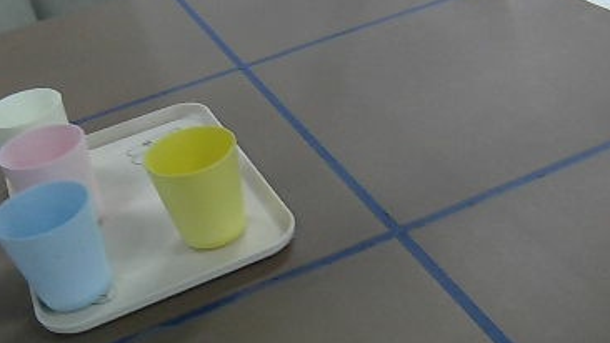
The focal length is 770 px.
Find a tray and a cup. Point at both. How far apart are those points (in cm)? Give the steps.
Tray: at (154, 265), depth ≈ 64.9 cm
Cup: at (194, 169), depth ≈ 65.5 cm
Offset across the image ≈ 8.8 cm
Depth offset = 65.5 - 64.9 = 0.6 cm
Distance = √(offset across the image² + depth offset²) = √(8.8² + 0.6²) = 8.8 cm
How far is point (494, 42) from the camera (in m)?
0.876
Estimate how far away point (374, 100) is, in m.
0.817
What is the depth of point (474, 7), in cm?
96.5
